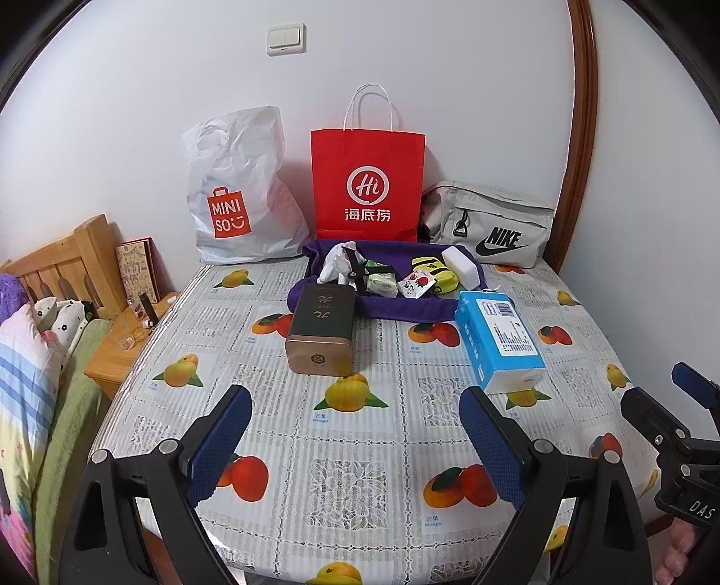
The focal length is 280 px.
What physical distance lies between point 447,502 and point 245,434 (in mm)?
237

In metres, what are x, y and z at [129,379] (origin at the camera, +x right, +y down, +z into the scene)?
(-0.352, 0.104, 0.315)

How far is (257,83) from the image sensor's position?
0.454 metres

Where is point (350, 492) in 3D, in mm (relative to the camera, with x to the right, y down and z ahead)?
(-6, 183, 238)

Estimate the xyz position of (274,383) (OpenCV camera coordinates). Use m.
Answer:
(-0.106, 0.092, 0.342)

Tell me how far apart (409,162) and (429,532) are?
1.944ft

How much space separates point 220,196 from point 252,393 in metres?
0.366

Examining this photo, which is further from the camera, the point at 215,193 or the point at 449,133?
the point at 449,133

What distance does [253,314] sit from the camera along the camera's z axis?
44.6 centimetres

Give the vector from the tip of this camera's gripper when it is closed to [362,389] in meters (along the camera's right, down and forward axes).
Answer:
(0.008, 0.063, 0.210)

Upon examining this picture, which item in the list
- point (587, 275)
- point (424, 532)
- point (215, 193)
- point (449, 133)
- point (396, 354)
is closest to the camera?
point (424, 532)

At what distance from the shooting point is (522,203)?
54.1 cm

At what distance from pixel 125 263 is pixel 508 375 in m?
1.052

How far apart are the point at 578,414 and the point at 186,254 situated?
1008mm

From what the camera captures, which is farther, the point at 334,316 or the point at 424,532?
the point at 334,316

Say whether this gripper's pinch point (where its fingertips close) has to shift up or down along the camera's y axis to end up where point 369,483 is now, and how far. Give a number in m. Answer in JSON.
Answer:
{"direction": "down", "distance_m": 0.141}

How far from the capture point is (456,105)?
1.645 feet

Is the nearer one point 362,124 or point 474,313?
point 474,313

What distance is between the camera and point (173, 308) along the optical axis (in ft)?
1.488

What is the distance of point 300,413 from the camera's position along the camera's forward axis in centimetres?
30.9

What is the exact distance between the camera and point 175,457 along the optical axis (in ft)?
0.203

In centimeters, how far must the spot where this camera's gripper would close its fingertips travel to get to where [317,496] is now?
18.6

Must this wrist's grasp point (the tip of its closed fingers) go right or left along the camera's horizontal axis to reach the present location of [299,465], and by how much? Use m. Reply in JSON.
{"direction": "left", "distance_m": 0.059}

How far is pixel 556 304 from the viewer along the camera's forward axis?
0.499 m

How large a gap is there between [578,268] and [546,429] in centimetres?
62.2

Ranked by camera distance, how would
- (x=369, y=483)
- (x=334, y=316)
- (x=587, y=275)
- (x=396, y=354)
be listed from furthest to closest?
1. (x=587, y=275)
2. (x=396, y=354)
3. (x=334, y=316)
4. (x=369, y=483)

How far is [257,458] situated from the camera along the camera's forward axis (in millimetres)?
260
